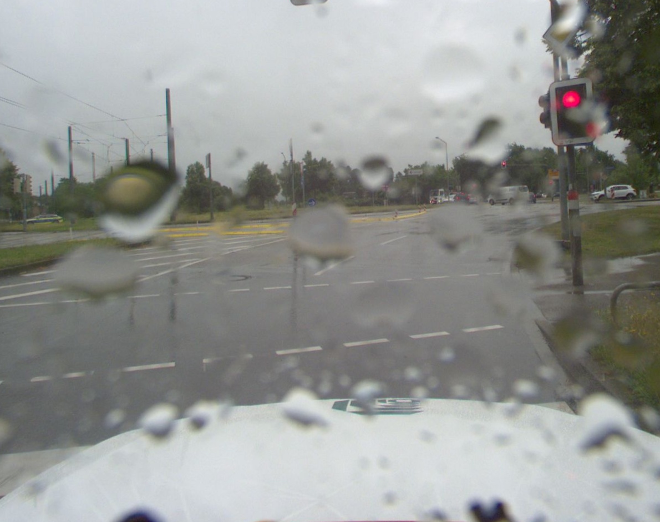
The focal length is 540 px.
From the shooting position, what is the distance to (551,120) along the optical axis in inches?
312

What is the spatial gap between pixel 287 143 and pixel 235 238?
4.12 metres

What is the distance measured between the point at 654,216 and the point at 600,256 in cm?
1485

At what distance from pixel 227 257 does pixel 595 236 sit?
10.1 meters

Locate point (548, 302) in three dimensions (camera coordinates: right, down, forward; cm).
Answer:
(299, 53, 721)

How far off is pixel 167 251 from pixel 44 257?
3401 mm

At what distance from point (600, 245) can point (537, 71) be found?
249 inches

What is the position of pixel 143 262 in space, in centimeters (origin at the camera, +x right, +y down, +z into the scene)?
(-443, -4, 1340)

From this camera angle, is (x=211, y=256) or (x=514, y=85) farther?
(x=211, y=256)

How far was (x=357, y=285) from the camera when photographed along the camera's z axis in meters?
9.07

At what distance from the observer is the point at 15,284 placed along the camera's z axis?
39.2ft

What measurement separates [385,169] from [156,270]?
1379 inches

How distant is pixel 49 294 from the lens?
930 cm

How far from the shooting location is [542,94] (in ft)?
27.0

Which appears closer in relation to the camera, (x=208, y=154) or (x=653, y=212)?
(x=653, y=212)

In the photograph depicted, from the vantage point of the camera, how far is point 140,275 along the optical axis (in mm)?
11226

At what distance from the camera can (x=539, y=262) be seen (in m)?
10.7

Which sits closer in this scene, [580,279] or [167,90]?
[580,279]

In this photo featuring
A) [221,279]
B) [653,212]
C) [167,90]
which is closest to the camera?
[221,279]

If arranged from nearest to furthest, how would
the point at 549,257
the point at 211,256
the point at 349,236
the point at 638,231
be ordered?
the point at 549,257 → the point at 211,256 → the point at 638,231 → the point at 349,236

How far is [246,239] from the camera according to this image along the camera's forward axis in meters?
19.4

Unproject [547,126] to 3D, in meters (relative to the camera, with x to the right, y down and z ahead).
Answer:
(3.47, -2.11, 8.14)

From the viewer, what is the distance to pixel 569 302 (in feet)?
23.1
